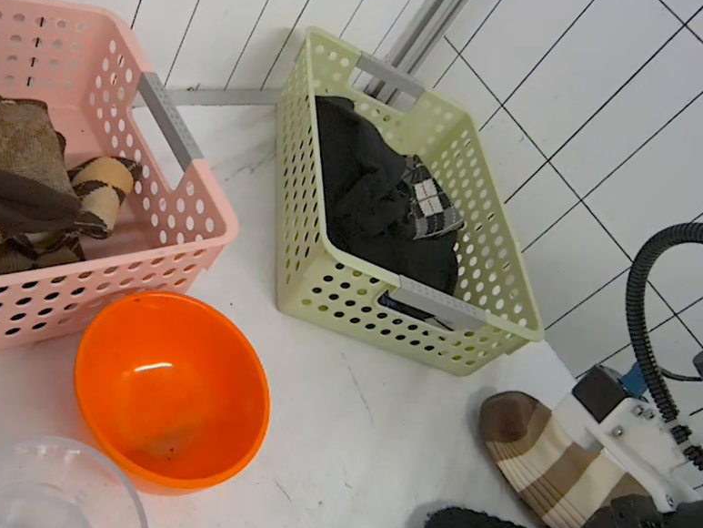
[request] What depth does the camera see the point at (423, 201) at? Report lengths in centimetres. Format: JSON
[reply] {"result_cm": 58.3}
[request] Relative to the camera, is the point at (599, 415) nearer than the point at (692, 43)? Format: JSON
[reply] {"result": true}
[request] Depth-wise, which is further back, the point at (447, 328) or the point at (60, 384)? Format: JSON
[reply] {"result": "point at (447, 328)"}
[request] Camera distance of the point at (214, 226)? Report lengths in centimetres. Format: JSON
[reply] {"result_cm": 37.9}
